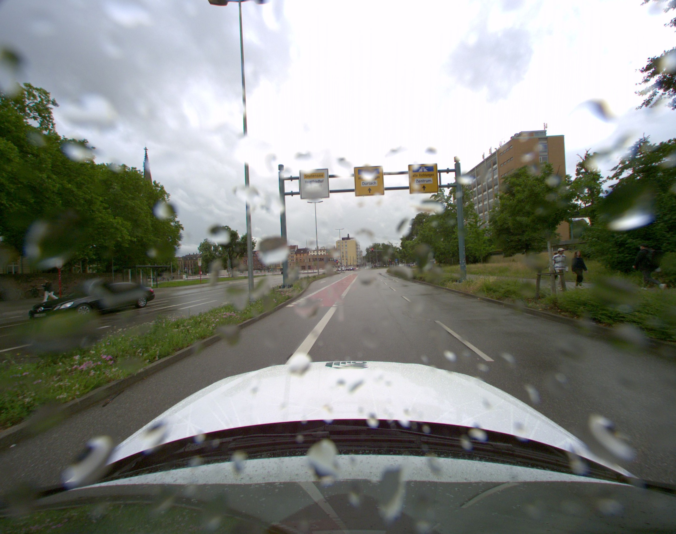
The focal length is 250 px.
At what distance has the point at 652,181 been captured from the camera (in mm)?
14569

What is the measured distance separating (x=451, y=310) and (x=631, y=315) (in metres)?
4.02

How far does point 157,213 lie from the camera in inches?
1677

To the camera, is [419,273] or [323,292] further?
[419,273]

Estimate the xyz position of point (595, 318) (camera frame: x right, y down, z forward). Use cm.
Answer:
(574, 118, 574)

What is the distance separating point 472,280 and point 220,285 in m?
31.6

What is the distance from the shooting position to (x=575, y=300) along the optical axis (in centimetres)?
624

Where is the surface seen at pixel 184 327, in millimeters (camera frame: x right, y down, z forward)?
(-3621, 1394, 5776)

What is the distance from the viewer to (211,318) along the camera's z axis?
6.85 meters

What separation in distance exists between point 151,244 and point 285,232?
2835 cm

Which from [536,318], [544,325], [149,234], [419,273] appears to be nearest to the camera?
[544,325]

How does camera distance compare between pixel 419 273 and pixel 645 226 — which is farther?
pixel 419 273

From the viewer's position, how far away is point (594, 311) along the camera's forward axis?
18.9 feet

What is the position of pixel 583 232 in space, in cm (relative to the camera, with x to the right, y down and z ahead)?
(1451, -198, 1525)

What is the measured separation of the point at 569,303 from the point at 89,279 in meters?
44.7

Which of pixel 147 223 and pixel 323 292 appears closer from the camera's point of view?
pixel 323 292

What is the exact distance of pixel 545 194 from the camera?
7949 mm

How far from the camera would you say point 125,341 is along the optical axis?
17.7 feet

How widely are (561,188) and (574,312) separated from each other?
3988 mm

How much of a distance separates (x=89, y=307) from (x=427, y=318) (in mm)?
14264

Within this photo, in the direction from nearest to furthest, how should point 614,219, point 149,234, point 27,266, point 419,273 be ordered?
point 614,219, point 419,273, point 149,234, point 27,266

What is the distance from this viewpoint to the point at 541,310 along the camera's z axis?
294 inches

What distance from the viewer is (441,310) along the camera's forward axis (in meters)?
8.50
